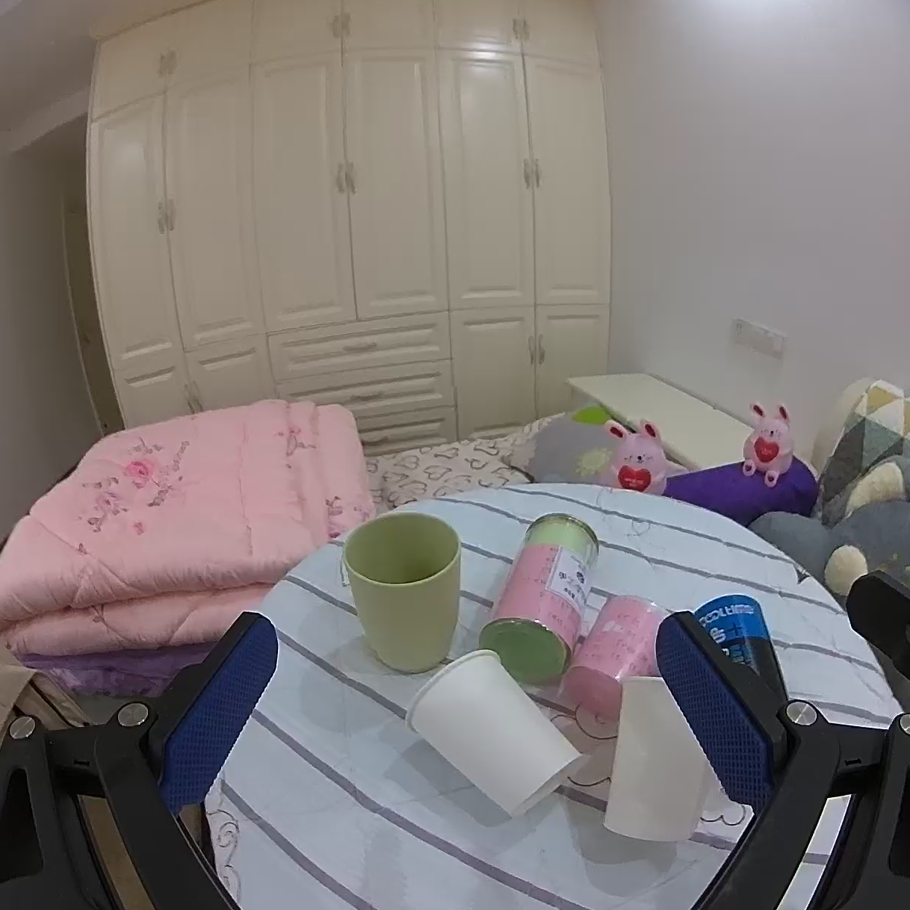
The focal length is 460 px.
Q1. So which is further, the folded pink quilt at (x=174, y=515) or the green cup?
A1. The folded pink quilt.

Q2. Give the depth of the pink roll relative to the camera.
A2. Approximately 26.7 centimeters.

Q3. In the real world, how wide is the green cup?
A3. Approximately 7.1 centimeters.

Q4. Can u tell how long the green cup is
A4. Approximately 11.8 centimeters.

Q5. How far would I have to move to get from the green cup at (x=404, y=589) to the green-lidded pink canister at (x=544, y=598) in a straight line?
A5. Approximately 9.7 centimeters.

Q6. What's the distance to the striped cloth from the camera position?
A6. Approximately 18.4 centimeters.

